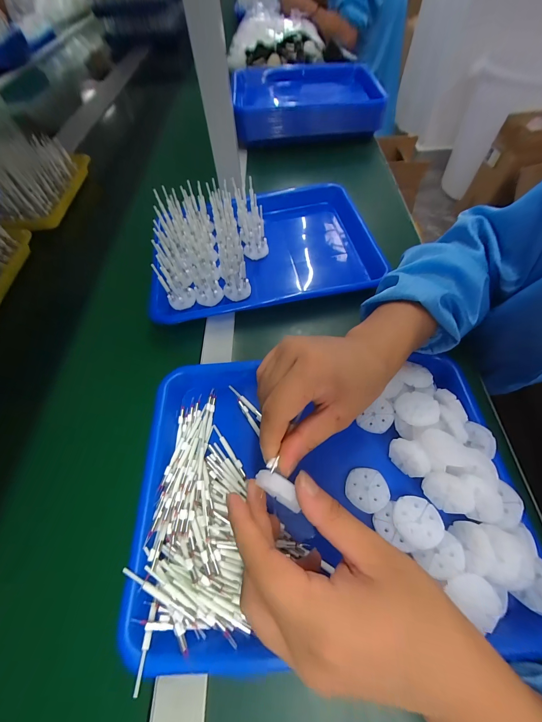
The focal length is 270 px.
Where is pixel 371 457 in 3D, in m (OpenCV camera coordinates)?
(0.103, 0.100, 0.277)

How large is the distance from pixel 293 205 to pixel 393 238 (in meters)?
0.58

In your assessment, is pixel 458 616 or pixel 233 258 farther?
pixel 233 258

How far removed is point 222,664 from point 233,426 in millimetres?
177

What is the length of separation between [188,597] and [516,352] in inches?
14.55

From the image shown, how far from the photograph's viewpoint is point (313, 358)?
191mm

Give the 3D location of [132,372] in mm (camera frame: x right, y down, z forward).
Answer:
(-286, 24, 555)

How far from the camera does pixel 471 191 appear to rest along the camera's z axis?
4.449 feet

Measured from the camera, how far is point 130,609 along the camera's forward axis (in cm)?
20.8

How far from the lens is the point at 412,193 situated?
1.17m

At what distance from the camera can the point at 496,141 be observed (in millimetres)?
1277

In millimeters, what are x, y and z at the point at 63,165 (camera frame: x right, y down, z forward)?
(-415, -391, 537)

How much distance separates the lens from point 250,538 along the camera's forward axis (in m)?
0.16

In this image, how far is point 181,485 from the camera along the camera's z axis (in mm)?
254

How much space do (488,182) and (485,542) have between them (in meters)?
1.72

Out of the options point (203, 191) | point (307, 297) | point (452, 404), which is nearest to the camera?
point (452, 404)

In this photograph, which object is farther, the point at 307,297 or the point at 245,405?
the point at 307,297

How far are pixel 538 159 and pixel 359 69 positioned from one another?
1.09 m

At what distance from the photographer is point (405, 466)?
0.26 meters

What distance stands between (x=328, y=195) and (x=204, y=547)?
53.8 centimetres

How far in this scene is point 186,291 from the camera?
37.7cm

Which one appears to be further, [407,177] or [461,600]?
[407,177]

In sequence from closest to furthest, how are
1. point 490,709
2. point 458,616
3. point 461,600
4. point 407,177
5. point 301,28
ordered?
1. point 490,709
2. point 458,616
3. point 461,600
4. point 301,28
5. point 407,177
